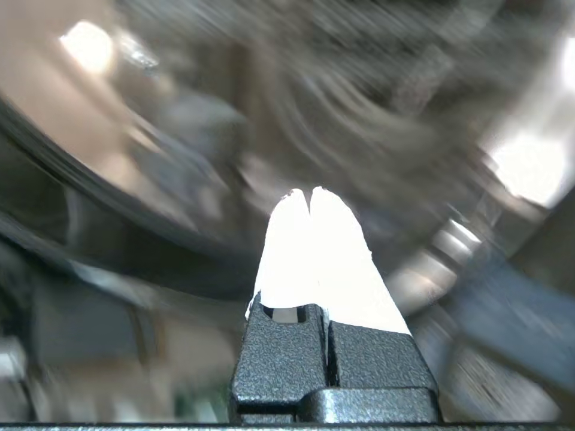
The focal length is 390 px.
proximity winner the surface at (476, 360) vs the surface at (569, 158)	The surface at (569, 158).
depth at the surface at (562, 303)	375 mm.
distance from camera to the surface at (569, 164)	341 mm.
